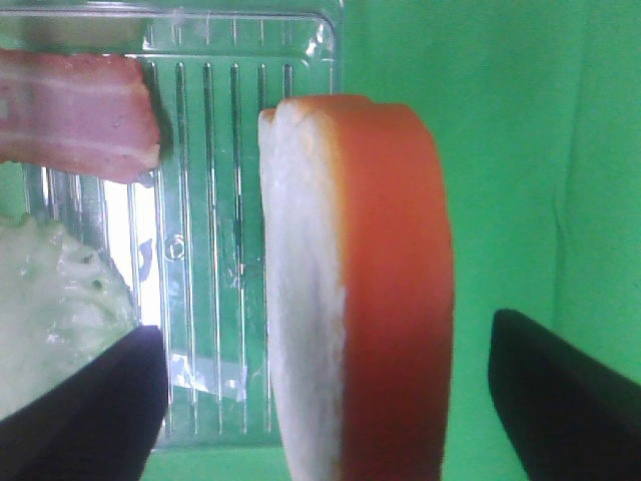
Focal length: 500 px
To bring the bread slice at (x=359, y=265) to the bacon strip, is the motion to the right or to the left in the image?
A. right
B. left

B. left

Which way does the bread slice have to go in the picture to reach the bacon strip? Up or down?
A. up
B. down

A. up

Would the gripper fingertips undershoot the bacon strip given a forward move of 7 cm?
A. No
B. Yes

B. Yes

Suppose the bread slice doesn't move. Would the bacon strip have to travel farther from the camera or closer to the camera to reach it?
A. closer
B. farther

A. closer

